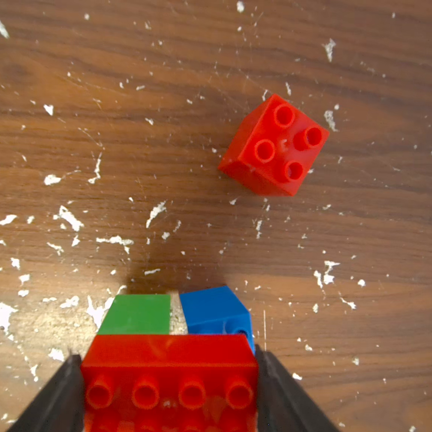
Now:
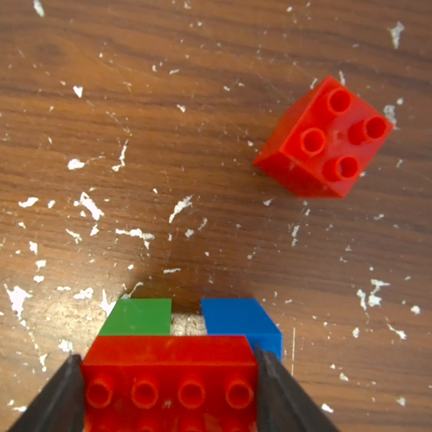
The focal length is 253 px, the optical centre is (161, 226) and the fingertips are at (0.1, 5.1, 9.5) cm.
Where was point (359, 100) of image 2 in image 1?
[300, 113]
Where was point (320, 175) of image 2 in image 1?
[273, 179]
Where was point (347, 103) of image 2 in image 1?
[290, 117]
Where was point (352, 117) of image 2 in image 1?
[295, 128]
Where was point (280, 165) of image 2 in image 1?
[240, 170]
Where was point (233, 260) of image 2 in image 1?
[207, 256]
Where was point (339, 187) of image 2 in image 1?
[289, 187]
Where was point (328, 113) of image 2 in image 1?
[275, 126]
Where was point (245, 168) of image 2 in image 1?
[211, 173]
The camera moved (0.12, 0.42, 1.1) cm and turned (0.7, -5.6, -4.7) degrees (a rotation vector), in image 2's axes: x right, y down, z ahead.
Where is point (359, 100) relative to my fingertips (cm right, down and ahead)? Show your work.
Same point in image 1: (300, 113)
Lens distortion: small
Corrected for the turn = (300, 113) rotated by (-0.7, 5.6, 4.7) degrees = (343, 123)
Shift in y = 123 - 100 = 23 px
Pixels from centre = 123 - 226 = -103 px
Depth = (focal length × move down - pixels from centre × move ahead) / shift = (253 × 0.42 - (-103) × 1.1) / 23 = (106.26 - (-113.3)) / 23 = 219.56 / 23 = 9.5 cm
Right of the camera ≈ 7.5 cm
Down from the camera ≈ -4.5 cm
From the fingertips = (right, down, depth) - fingertips = (7.5, -4.5, 9.5) - (0.1, 5.1, 9.5) = (7.4, -9.6, 0.0) cm
Between the fingers? no
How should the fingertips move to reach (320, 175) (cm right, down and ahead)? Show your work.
Same point in image 1: (273, 179)
Lens distortion: small
Corrected for the turn = (273, 179) rotated by (-0.7, 5.6, 4.7) degrees = (307, 191)
Shift in y = 191 - 175 = 16 px
Pixels from centre = 191 - 226 = -35 px
Depth = (focal length × move down - pixels from centre × move ahead) / shift = (253 × 0.42 - (-35) × 1.1) / 16 = (106.26 - (-38.5)) / 16 = 144.76 / 16 = 9.0 cm
Right of the camera = (x - centre x) × depth / focal length = (320 - 161) × 9.0 / 253 = 5.7 cm
Down from the camera = (y - centre y) × depth / focal length = (175 - 226) × 9.0 / 253 = -1.8 cm
From the fingertips = (right, down, depth) - fingertips = (5.7, -1.8, 9.0) - (0.1, 5.1, 9.5) = (5.6, -6.9, -0.5) cm
Between the fingers? no
